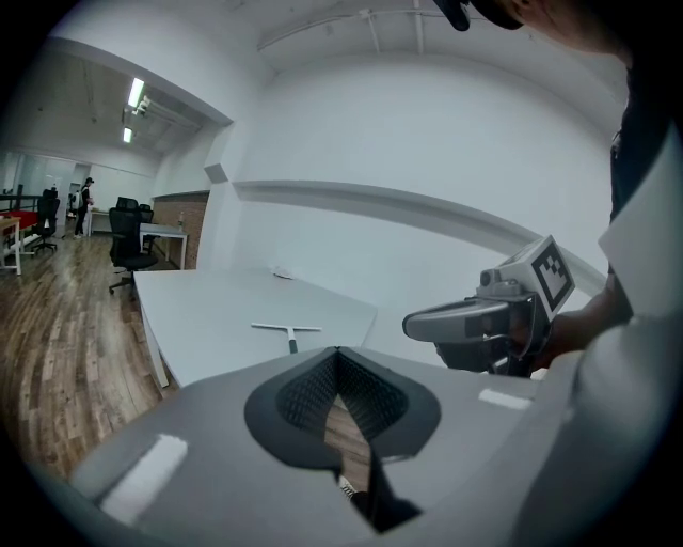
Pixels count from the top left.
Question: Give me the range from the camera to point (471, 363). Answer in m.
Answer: roughly 0.145 metres

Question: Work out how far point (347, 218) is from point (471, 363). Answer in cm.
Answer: roughly 110.5 centimetres

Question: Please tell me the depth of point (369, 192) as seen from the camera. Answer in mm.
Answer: roughly 1028 millimetres

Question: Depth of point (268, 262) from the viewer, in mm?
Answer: roughly 1384 millimetres

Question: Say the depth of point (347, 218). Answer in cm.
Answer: roughly 112.7 centimetres

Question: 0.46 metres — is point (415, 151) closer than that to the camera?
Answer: no

